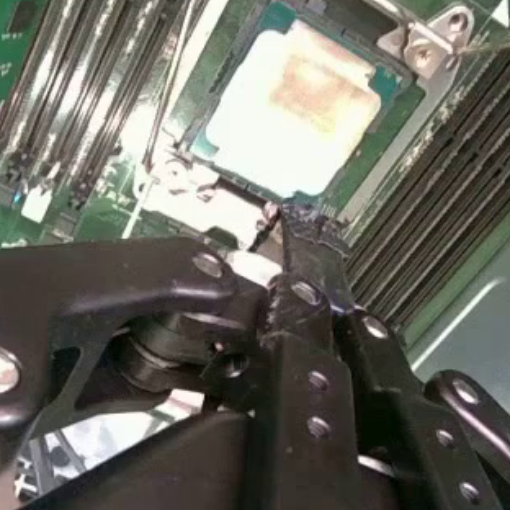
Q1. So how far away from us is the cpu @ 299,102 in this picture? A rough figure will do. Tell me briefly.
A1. The cpu @ 299,102 is at a depth of 19 cm.

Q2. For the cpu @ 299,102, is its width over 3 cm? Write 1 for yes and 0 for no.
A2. 1

